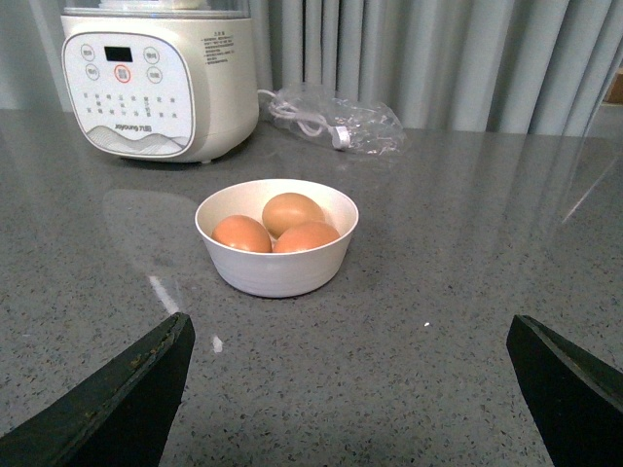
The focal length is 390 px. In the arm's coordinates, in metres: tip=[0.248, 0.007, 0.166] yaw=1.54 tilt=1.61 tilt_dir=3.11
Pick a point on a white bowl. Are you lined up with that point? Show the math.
White bowl: pixel (263, 274)
Spot straight below the gripper: below the picture
Error right in the picture ~ -0.041 m
Error up in the picture ~ 0.132 m
Picture right, in the arm's axes = (cos(yaw), sin(yaw)) = (cos(1.54), sin(1.54)) = (0.031, 1.000)
Picture up, in the arm's axes = (-sin(yaw), cos(yaw)) = (-1.000, 0.031)
Move = error right * picture right + error up * picture up = -0.041 * (0.031, 1.000) + 0.132 * (-1.000, 0.031) = (-0.133, -0.037) m
New position = tip + move = (0.248, 0.007) + (-0.133, -0.037) = (0.115, -0.030) m
Length of the move = sqrt((-0.133)**2 + (-0.037)**2) = 0.138 m
Lined up (within 0.02 m)? 0.138 >= 0.02, so no
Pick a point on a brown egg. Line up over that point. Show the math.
Brown egg: pixel (240, 233)
Spot straight below the gripper: below the picture
Error right in the picture ~ -0.059 m
Error up in the picture ~ 0.161 m
Picture right, in the arm's axes = (cos(yaw), sin(yaw)) = (cos(1.54), sin(1.54)) = (0.031, 1.000)
Picture up, in the arm's axes = (-sin(yaw), cos(yaw)) = (-1.000, 0.031)
Move = error right * picture right + error up * picture up = -0.059 * (0.031, 1.000) + 0.161 * (-1.000, 0.031) = (-0.163, -0.054) m
New position = tip + move = (0.248, 0.007) + (-0.163, -0.054) = (0.085, -0.047) m
Length of the move = sqrt((-0.163)**2 + (-0.054)**2) = 0.172 m
Lined up already (within 0.02 m)? 0.172 >= 0.02, so no
